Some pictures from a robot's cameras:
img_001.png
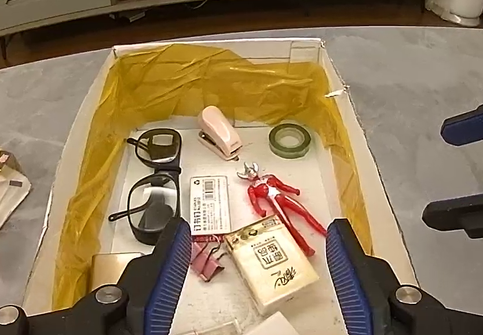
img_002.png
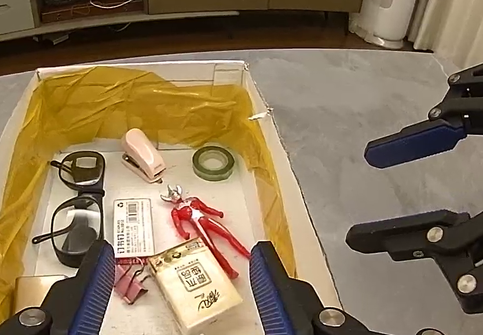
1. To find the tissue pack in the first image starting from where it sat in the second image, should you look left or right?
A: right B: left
A
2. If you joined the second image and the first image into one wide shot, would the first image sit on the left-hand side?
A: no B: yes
B
